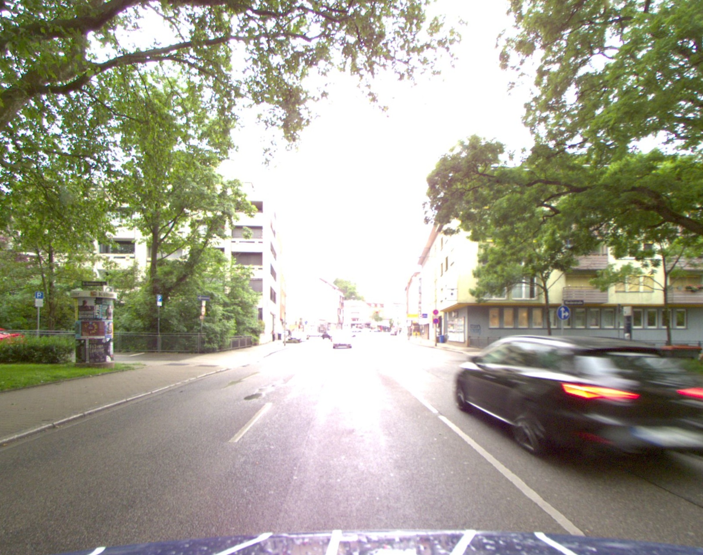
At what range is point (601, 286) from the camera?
3491 centimetres

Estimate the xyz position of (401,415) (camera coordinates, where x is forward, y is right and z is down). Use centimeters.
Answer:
(732, 96, 266)

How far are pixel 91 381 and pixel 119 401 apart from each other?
3903 mm

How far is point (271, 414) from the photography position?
7584 millimetres

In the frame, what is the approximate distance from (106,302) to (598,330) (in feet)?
123

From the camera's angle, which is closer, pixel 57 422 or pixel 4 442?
pixel 4 442

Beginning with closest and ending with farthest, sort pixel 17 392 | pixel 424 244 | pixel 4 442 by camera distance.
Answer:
pixel 4 442 < pixel 17 392 < pixel 424 244

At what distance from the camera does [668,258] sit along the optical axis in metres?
29.9

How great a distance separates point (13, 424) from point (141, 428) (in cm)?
220

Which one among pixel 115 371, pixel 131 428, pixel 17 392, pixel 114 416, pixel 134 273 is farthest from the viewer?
pixel 134 273

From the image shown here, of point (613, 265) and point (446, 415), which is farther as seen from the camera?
point (613, 265)

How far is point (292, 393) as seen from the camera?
10.1 metres

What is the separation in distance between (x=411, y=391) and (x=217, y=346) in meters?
16.7

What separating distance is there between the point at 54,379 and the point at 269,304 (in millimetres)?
37460

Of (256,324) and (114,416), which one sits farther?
(256,324)

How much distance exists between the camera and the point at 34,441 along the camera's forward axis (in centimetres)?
572

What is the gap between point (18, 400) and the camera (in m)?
8.45

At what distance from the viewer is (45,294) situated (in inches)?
1004

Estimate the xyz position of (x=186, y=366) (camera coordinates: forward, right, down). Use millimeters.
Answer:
(16961, -7374, 4000)

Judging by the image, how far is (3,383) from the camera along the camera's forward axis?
9.57 metres

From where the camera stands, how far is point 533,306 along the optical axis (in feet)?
116

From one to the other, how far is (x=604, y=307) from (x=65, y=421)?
131 feet

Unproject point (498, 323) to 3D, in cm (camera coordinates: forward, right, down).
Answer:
(3493, 1286, 421)
